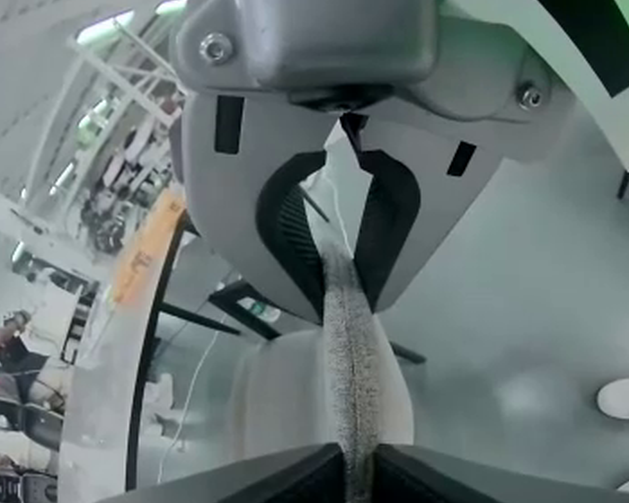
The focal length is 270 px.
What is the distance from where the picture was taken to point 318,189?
1.739 metres

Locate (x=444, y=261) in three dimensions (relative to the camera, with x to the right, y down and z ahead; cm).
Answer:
(49.8, 2.5, 97.2)

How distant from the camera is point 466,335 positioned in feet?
2.516

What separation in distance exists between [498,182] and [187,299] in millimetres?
2135

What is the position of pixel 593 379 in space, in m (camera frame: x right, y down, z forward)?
(0.773, 0.319, 0.456)

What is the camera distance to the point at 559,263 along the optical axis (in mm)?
691

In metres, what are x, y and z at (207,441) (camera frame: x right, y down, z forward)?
(-0.625, 0.998, 1.220)

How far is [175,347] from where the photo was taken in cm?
184.7

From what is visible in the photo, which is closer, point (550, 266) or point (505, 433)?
point (505, 433)

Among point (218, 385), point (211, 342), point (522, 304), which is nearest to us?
point (522, 304)

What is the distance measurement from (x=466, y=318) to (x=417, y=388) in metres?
0.292

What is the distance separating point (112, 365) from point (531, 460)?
1.023 m

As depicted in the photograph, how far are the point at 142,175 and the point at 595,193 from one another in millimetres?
2805

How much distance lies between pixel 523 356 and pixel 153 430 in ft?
7.245

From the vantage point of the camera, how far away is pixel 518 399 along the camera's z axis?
560 mm

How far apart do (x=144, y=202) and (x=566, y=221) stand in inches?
136.25

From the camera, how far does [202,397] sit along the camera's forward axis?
1406 millimetres

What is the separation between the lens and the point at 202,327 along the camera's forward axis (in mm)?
1741

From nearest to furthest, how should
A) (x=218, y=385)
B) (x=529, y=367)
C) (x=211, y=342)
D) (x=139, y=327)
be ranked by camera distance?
1. (x=139, y=327)
2. (x=529, y=367)
3. (x=218, y=385)
4. (x=211, y=342)

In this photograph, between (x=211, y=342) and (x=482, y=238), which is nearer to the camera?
(x=482, y=238)

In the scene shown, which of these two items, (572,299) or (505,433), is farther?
(572,299)

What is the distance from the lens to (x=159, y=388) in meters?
1.618

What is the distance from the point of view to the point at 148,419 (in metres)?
1.614
